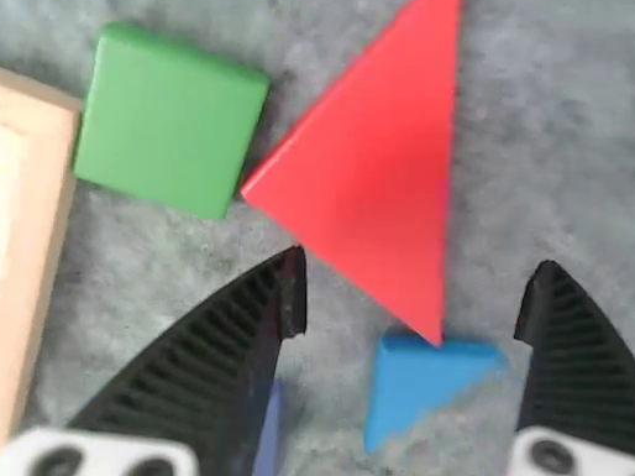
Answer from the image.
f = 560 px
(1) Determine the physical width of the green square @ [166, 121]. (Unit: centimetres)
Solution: ~3.5 cm
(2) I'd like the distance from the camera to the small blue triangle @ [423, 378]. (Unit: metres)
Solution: ~0.149 m
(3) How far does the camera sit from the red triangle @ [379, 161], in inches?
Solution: ~4.9 in
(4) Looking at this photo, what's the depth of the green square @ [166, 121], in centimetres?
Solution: ~12.2 cm
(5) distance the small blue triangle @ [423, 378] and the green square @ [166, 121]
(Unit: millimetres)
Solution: ~93 mm
